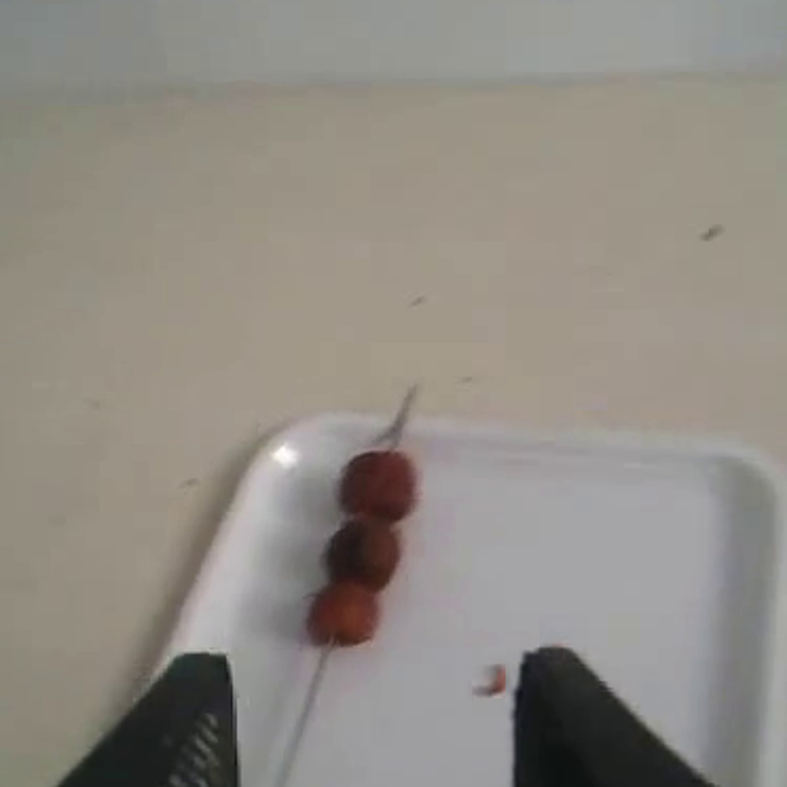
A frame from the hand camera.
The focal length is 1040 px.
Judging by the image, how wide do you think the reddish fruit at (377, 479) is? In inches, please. 1.0 inches or so.
